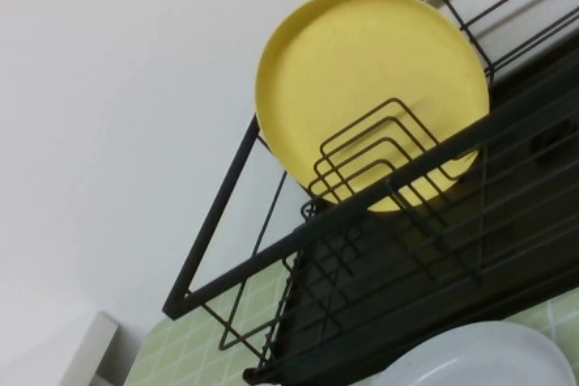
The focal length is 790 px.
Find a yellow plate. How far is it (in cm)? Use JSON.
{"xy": [357, 49], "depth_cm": 62.3}
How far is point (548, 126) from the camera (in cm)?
60.9
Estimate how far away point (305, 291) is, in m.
0.704
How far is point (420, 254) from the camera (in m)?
0.624
